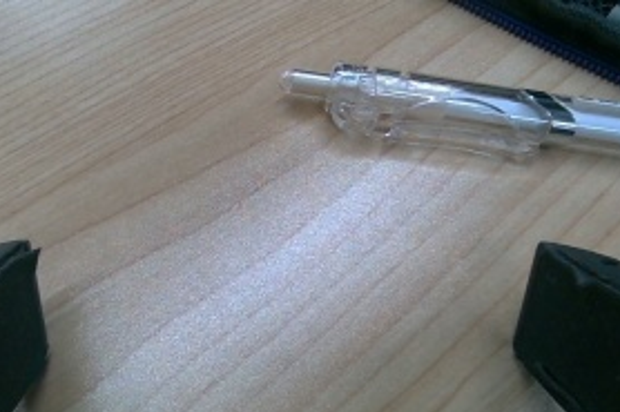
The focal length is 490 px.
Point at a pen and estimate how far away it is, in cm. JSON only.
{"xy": [389, 105], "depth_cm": 11.2}
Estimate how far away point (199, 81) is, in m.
0.124
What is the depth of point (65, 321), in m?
0.099
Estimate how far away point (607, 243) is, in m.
0.107
